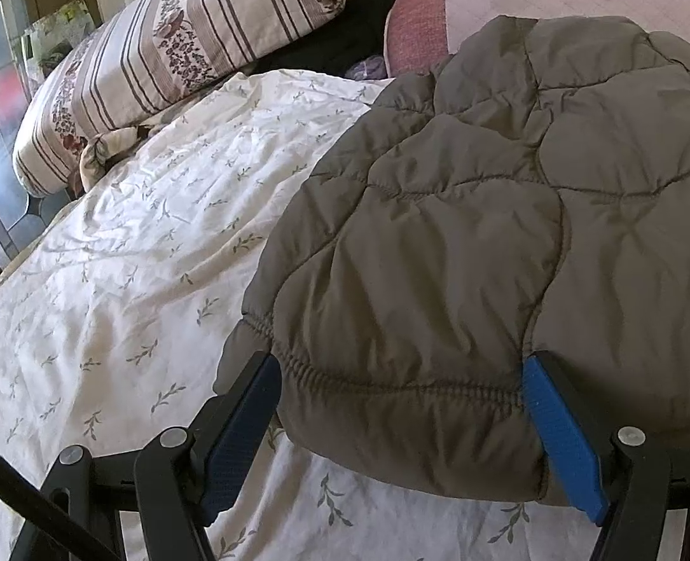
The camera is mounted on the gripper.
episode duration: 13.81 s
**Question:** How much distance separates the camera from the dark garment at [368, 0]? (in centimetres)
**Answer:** 54.0 centimeters

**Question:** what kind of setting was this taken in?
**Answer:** It looks like a bed in a home, with bedding and pillows.

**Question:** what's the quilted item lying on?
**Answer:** a white sheet with leafy sprigs

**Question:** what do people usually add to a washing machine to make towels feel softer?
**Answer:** fabric softener

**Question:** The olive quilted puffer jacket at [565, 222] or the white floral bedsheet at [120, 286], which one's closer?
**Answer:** the olive quilted puffer jacket

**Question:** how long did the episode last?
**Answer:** The episode lasted 13.81 s.

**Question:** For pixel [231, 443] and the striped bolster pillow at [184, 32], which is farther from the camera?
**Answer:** the striped bolster pillow at [184, 32]

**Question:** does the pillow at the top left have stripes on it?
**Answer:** Yes, it has stripes.

